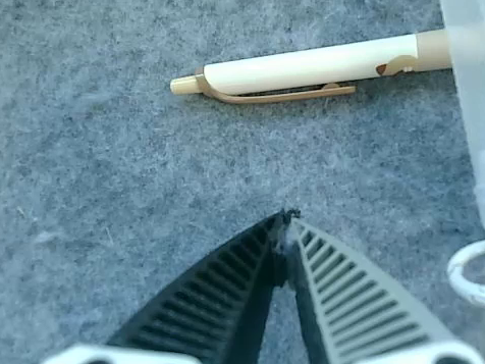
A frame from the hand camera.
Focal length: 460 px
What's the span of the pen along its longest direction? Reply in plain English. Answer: At its longest, the pen measures roughly 0.083 meters.
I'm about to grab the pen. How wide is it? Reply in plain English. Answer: Measured across, the pen comes to 0.014 meters.
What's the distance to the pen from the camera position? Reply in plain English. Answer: Looking through the camera, the pen is about 0.133 meters away.
